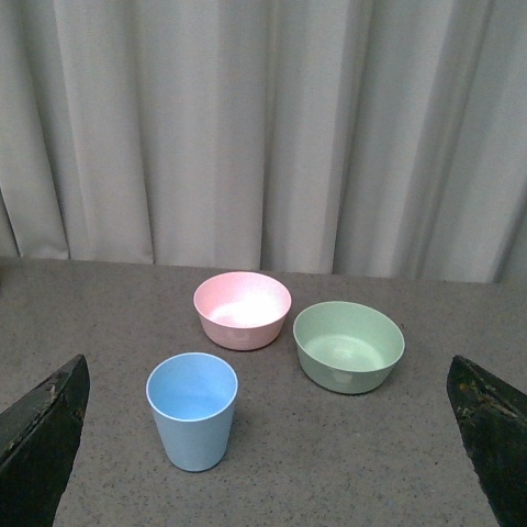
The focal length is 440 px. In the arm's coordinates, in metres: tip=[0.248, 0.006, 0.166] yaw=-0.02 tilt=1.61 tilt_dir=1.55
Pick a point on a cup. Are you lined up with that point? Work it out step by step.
Cup: at (192, 389)
Where the gripper would land if it went straight down: below the picture
Gap right in the picture ≈ -0.045 m
Gap up in the picture ≈ 0.232 m
Picture right, in the arm's axes = (cos(yaw), sin(yaw)) = (cos(-0.02), sin(-0.02)) = (1.000, -0.020)
Picture up, in the arm's axes = (-sin(yaw), cos(yaw)) = (0.020, 1.000)
Move = gap right × picture right + gap up × picture up = -0.045 × (1.000, -0.020) + 0.232 × (0.020, 1.000) = (-0.040, 0.233) m
Goal = tip + move = (0.248, 0.006) + (-0.040, 0.233) = (0.208, 0.239) m
Length of the move = √((-0.040)² + 0.233²) = 0.236 m
Lined up (within 0.02 m)? 0.236 ≥ 0.02, so no
